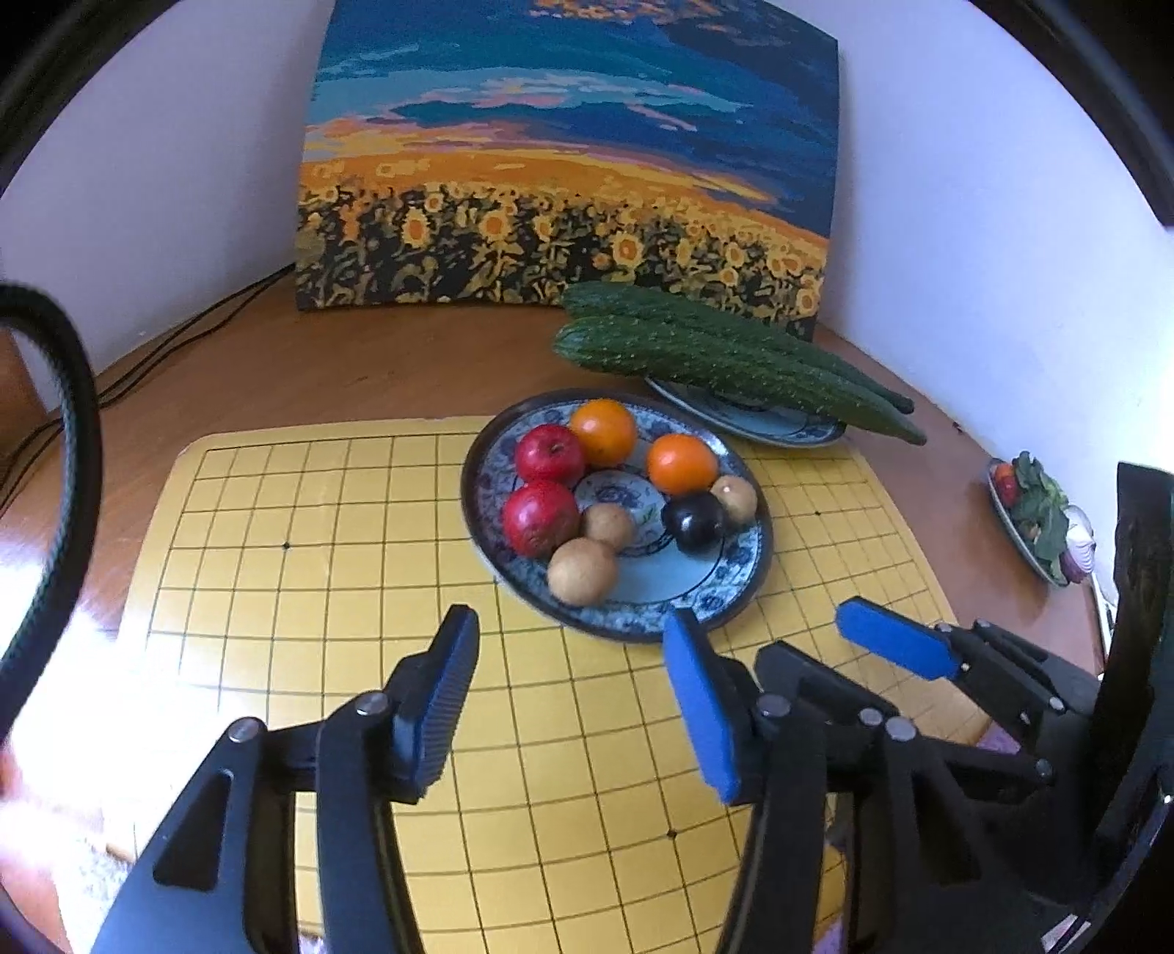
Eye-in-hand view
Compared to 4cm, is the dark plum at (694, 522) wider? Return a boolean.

False

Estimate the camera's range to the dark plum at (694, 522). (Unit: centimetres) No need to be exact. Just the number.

19

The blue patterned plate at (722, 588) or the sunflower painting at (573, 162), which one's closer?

blue patterned plate

